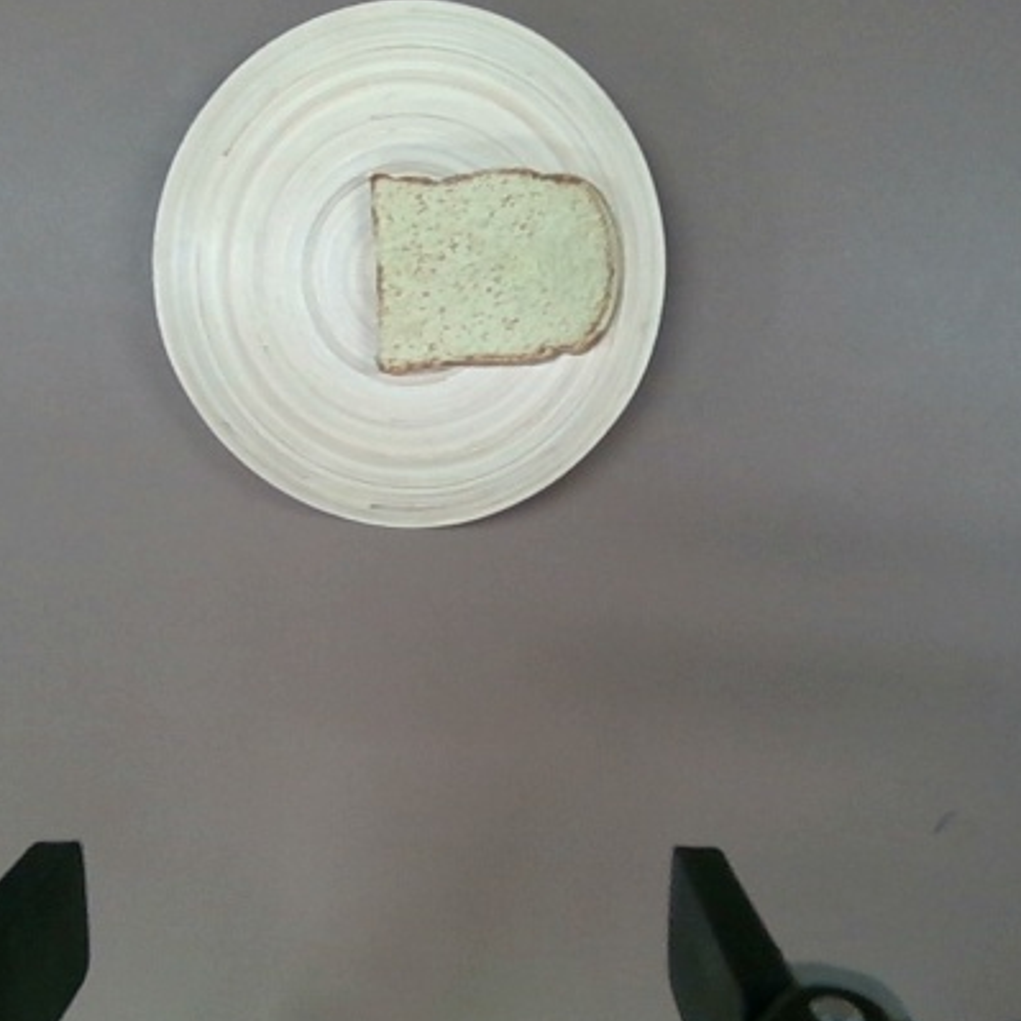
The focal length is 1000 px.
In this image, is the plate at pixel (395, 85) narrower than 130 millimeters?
no
